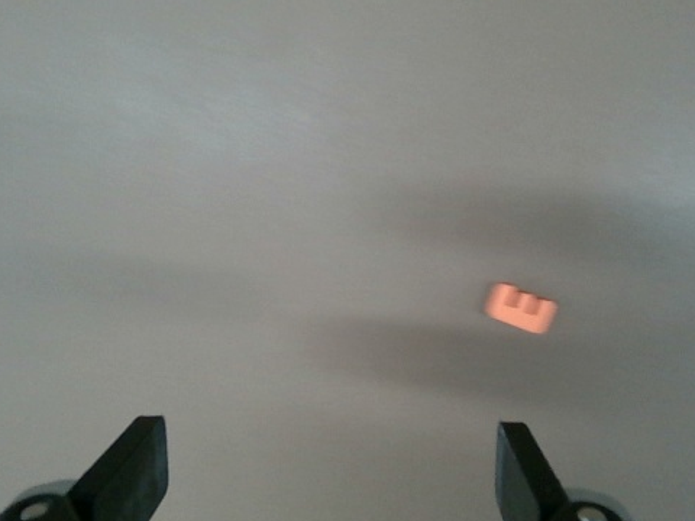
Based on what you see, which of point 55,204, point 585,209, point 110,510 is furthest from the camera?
point 55,204

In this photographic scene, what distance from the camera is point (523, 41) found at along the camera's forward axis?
29.0 centimetres

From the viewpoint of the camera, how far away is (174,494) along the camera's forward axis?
0.353 m

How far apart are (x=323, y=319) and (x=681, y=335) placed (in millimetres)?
203

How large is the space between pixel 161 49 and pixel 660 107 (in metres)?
0.273

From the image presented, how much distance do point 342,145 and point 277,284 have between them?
0.087 m

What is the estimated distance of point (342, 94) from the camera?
0.303 m

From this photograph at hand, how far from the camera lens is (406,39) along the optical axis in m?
0.295

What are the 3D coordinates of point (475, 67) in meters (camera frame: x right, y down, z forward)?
(0.069, -0.104, 0.295)

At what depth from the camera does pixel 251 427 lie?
1.119 ft

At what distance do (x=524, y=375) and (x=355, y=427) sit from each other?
0.339ft

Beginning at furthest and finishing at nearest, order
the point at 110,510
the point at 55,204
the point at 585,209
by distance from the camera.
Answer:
1. the point at 55,204
2. the point at 585,209
3. the point at 110,510

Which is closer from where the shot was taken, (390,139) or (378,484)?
(390,139)

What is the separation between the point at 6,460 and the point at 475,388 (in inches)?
11.46

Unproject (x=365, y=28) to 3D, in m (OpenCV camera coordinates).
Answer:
(0.010, -0.125, 0.296)

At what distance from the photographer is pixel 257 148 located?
0.312 m

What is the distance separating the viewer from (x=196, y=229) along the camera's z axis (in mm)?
323

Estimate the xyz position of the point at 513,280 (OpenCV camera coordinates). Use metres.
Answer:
(0.093, 0.011, 0.313)

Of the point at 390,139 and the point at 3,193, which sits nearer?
the point at 390,139

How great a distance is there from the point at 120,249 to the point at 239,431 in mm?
128

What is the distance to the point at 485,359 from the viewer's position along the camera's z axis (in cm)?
32.2

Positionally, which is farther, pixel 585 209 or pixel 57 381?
pixel 57 381

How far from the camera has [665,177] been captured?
11.66 inches
